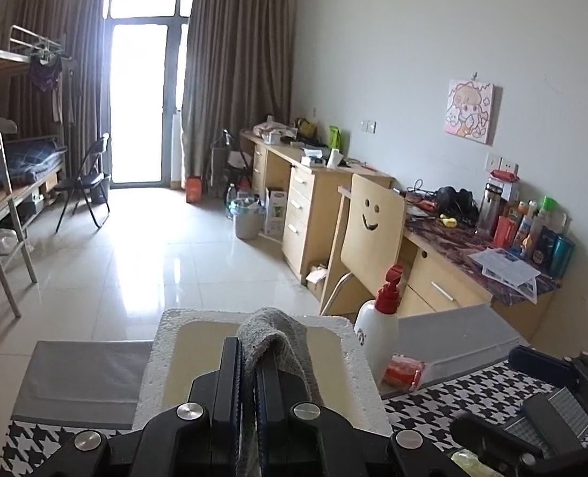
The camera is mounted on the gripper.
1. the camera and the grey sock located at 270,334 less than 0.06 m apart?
No.
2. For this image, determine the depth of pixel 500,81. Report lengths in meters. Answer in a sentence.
Looking through the camera, pixel 500,81 is about 1.21 m away.
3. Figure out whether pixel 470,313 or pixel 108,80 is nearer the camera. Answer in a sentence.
For pixel 108,80 versus pixel 470,313, closer to the camera is pixel 470,313.
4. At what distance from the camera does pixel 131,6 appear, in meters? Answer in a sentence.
Looking through the camera, pixel 131,6 is about 2.71 m away.
